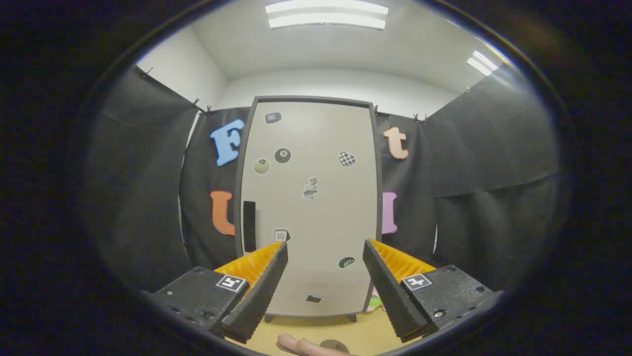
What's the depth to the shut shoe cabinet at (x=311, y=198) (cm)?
About 39.9 centimeters.

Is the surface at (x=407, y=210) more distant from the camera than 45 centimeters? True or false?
true

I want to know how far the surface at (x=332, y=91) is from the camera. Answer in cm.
Looks like 136.2 centimeters.

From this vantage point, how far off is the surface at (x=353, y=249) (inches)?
It's about 15.3 inches away.

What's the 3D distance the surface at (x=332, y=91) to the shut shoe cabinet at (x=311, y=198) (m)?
They're about 1.472 meters apart.

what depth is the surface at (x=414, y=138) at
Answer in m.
It's about 1.090 meters away.

